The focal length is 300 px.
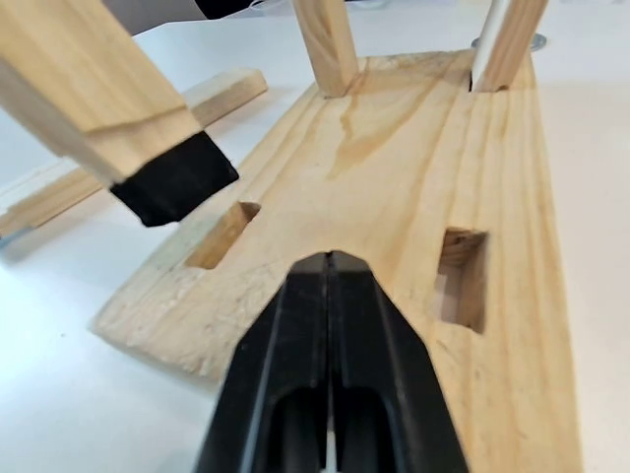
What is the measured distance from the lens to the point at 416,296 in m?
0.094

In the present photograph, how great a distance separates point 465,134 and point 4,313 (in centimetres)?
24.2

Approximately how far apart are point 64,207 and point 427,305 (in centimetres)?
24.0

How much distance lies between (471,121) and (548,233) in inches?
2.94

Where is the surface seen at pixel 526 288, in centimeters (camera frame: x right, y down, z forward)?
(6.3, 1.2, 9.2)

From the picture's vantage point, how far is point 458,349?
8.2 centimetres

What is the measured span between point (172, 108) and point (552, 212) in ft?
0.452

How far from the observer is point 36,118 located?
0.276ft

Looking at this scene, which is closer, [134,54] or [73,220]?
[134,54]

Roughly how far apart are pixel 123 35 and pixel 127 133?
0.030m

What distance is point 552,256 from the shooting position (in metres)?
0.098

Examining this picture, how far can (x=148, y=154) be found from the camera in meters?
0.092

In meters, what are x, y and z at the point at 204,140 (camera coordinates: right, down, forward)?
(-0.040, -0.039, 0.105)

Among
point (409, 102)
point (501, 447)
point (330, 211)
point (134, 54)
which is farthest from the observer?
point (409, 102)

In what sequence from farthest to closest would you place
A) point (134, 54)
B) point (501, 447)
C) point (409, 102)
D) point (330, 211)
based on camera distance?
point (409, 102), point (330, 211), point (134, 54), point (501, 447)

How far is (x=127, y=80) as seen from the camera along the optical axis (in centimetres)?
8.9

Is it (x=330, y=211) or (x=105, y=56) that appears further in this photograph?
(x=330, y=211)

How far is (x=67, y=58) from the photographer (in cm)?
7.8

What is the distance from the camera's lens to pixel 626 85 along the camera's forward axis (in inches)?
7.02

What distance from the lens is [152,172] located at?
3.59 inches

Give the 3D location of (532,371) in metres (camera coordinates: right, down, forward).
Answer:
(0.055, 0.032, 0.077)

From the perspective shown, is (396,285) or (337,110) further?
(337,110)
